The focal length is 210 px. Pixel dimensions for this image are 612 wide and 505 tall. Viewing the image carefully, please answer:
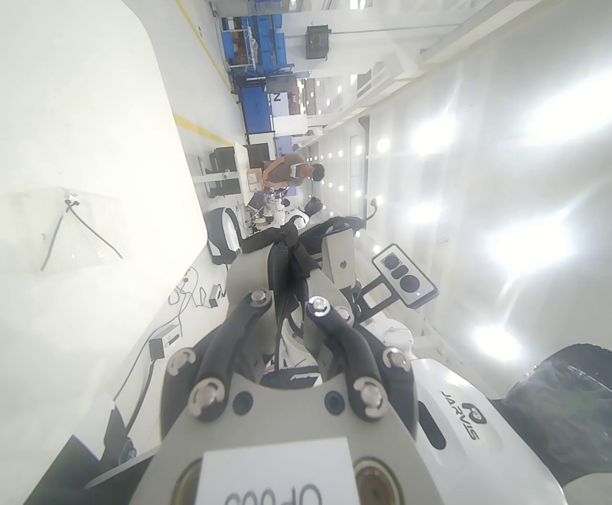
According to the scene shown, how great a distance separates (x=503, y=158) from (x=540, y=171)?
0.529 meters

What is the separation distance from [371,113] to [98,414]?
23.964 feet

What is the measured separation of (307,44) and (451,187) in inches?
171.43

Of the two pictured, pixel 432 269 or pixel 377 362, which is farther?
pixel 432 269

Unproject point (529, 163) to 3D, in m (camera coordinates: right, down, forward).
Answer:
(3.270, -1.216, 2.973)

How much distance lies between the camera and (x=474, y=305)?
3730 millimetres

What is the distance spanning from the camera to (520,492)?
29.1 cm

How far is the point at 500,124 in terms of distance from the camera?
3.268 metres

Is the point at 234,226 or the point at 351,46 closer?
the point at 234,226

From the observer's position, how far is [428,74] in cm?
434.3

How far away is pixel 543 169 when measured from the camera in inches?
112.13

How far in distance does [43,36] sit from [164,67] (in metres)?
2.610

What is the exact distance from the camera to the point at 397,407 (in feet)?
0.210

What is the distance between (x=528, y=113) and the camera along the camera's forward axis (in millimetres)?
2971

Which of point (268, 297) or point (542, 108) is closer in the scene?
point (268, 297)

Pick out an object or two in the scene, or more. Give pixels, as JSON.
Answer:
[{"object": "clear plastic bag", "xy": [28, 230]}, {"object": "zip tie", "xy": [53, 237]}]

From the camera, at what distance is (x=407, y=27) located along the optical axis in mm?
4453

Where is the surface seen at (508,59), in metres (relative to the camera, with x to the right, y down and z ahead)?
(3.190, -2.859, 3.177)
